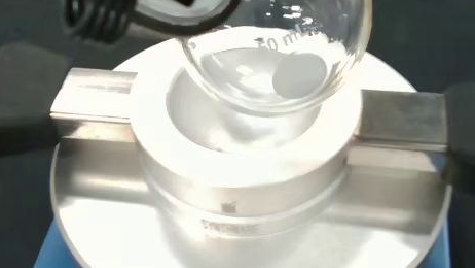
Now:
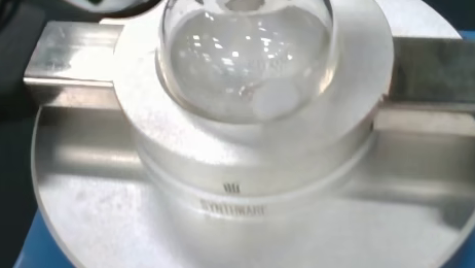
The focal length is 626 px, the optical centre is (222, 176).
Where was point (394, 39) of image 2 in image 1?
[362, 91]
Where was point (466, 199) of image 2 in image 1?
[423, 224]
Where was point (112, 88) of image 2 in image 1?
[128, 123]
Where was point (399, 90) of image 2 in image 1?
[367, 131]
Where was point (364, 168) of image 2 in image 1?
[339, 197]
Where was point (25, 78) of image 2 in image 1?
[51, 113]
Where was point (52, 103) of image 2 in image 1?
[73, 135]
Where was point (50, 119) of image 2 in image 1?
[68, 150]
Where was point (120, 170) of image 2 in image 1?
[130, 195]
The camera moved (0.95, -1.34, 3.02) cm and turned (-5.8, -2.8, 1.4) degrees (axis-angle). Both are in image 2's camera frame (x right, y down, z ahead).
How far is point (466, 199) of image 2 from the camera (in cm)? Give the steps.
Same point in image 1: (423, 224)
Lens distortion: small
With the camera's turn undone = (423, 224) rotated by (5.8, 2.8, -1.4) degrees = (457, 155)
Parallax in y = 155 − 199 = -44 px
Pixels from centre = 155 − 176 = -21 px
Depth = (focal length × move down − pixels from centre × move ahead) / parallax = (626 × (-1.34) − (-21) × 3.02) / (-44) = (-838.84 − (-63.42)) / (-44) = -775.42 / (-44) = 17.6 cm
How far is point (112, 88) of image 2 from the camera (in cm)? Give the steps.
Same point in image 1: (128, 123)
Lens distortion: small
With the camera's turn undone = (128, 123) rotated by (5.8, 2.8, -1.4) degrees = (156, 61)
Parallax in x = 156 − 112 = 44 px
Pixels from centre = 156 − 222 = -66 px
Depth = (focal length × move right − pixels from centre × move ahead) / parallax = (626 × 0.95 − (-66) × 3.02) / 44 = (594.7 − (-199.32)) / 44 = 794.02 / 44 = 18.0 cm
